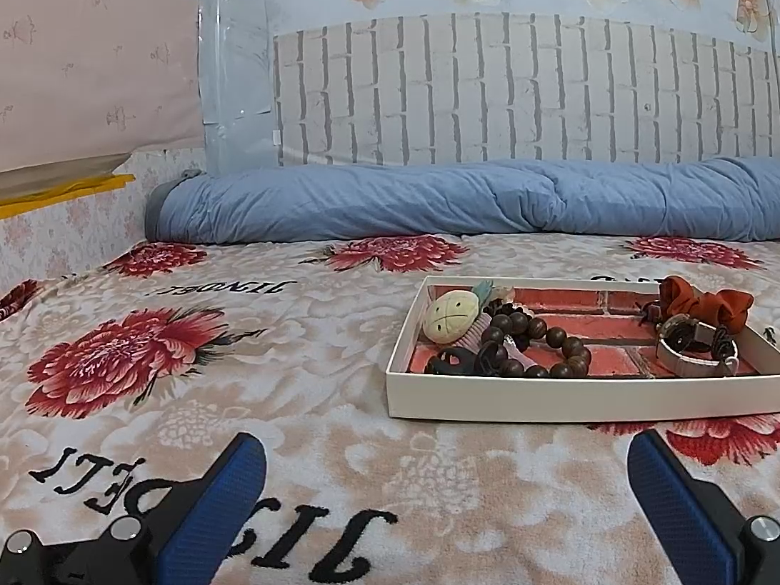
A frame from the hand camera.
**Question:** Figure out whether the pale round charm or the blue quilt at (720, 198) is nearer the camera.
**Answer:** The pale round charm

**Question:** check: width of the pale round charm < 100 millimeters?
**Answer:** Yes

